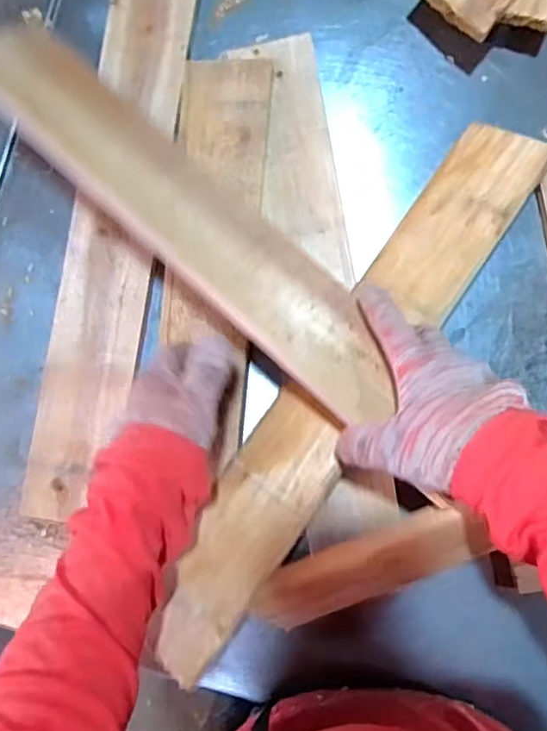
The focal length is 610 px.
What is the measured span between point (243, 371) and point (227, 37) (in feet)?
1.01

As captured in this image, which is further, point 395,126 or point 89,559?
point 395,126

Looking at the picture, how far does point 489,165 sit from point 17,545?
52.6cm

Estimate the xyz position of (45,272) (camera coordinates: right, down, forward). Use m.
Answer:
(-0.208, -0.084, 0.553)

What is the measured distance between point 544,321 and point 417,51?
0.889ft

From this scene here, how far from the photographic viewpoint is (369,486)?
1.693 feet

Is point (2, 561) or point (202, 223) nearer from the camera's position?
point (202, 223)

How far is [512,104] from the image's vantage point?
54.2 centimetres

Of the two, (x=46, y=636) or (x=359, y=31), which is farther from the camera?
(x=359, y=31)

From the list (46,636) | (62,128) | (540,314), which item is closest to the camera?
(46,636)

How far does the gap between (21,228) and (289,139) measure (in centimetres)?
25.6

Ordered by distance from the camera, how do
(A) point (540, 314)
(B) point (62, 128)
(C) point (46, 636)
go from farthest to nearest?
(A) point (540, 314) → (B) point (62, 128) → (C) point (46, 636)

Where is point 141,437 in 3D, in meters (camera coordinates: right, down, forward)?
(-0.085, 0.047, 0.397)

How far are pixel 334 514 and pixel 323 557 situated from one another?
7.4cm

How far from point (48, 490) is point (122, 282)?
0.19 m

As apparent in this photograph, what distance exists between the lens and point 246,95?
523 mm

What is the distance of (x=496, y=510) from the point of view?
349 millimetres

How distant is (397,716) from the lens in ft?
1.49

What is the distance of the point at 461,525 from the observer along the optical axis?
1.400ft

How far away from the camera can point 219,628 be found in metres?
0.44

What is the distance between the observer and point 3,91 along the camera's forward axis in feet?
1.39

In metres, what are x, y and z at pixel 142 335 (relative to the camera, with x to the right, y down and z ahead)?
(-0.115, -0.026, 0.534)

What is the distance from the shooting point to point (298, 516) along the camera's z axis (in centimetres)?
45.4
